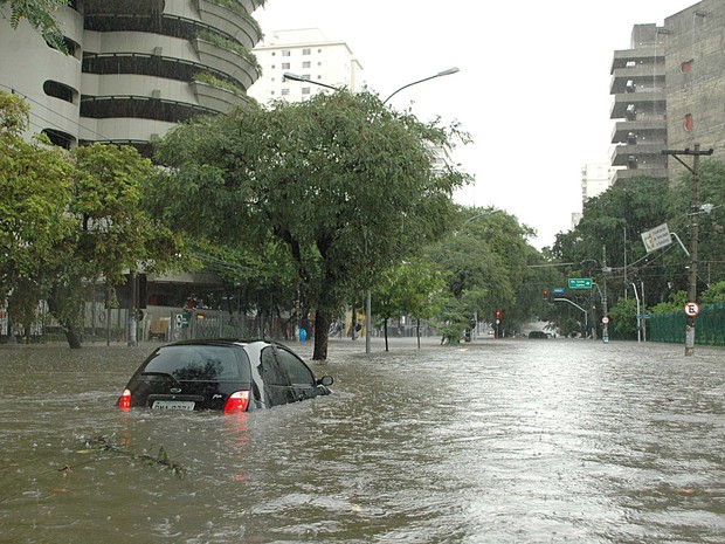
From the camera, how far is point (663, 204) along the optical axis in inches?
2534

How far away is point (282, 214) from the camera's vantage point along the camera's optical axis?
22.1 meters

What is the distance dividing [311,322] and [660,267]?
3035 cm

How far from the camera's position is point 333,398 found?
1253 cm

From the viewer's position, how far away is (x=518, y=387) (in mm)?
16469

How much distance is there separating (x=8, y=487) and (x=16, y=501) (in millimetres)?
539

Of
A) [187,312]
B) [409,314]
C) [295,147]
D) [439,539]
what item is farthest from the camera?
[187,312]

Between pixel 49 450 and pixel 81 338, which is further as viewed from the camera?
pixel 81 338

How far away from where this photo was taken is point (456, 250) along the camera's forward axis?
59.8 m

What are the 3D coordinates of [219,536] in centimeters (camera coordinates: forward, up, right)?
(479, -153, -83)

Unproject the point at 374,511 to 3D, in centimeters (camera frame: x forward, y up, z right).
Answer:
(549, -159, 8)

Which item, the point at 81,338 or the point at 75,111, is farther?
the point at 75,111

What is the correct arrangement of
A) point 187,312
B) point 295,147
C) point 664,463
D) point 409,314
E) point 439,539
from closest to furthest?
1. point 439,539
2. point 664,463
3. point 295,147
4. point 409,314
5. point 187,312

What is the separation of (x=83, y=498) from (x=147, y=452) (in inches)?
73.6

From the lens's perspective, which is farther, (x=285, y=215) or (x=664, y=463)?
(x=285, y=215)

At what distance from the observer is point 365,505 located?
566 cm

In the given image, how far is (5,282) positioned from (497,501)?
96.9 feet

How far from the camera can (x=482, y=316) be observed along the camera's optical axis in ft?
231

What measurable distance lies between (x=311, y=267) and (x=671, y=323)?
139ft

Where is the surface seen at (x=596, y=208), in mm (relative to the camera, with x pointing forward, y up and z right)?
(72750, 5551, 20610)

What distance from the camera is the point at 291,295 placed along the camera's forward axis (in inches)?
2135

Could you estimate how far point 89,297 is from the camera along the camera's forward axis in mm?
40281

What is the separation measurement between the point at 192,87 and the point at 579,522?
55386 millimetres
